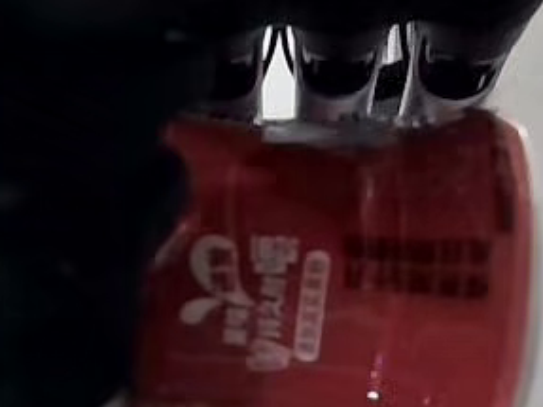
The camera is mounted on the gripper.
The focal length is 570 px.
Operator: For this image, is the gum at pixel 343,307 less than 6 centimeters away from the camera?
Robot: nope
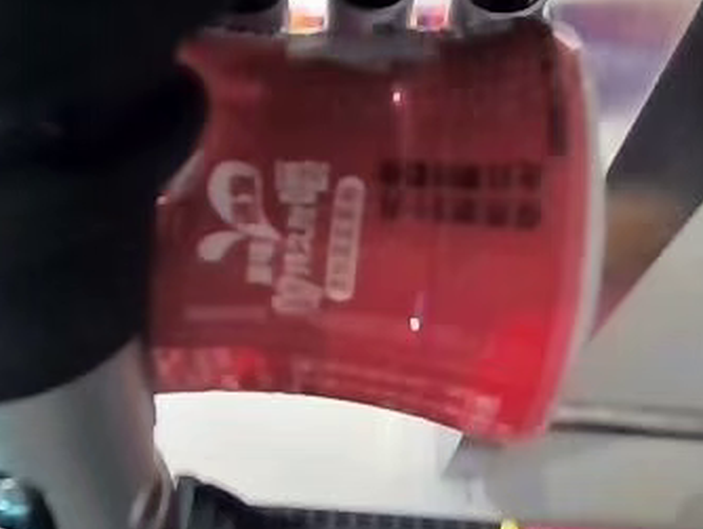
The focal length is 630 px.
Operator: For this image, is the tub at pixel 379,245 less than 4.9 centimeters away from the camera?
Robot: nope
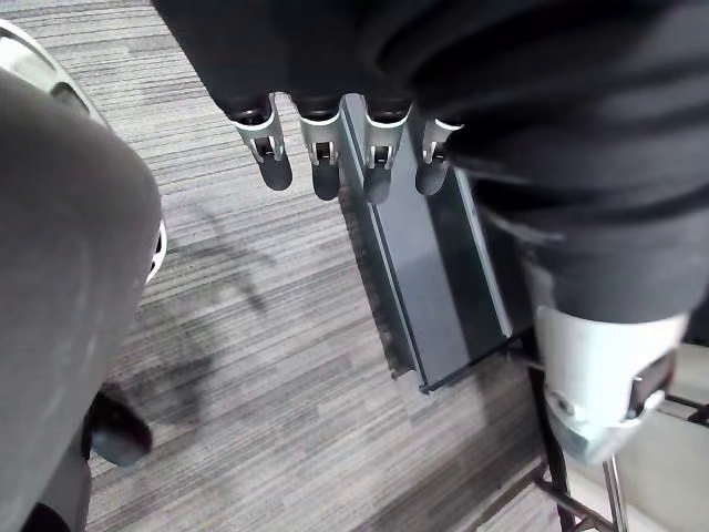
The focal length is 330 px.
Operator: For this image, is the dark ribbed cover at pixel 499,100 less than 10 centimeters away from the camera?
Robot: yep
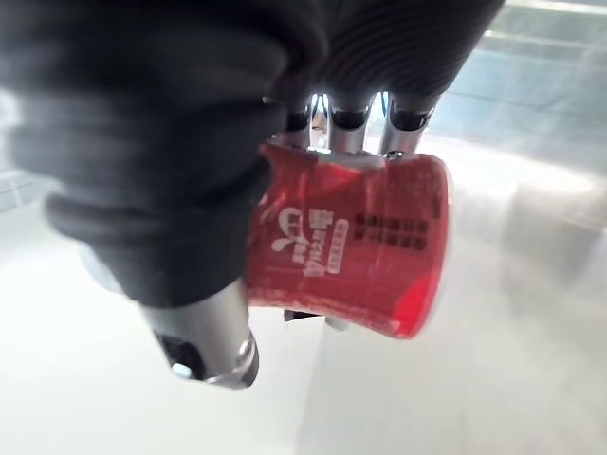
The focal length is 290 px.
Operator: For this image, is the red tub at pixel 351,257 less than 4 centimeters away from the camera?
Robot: nope
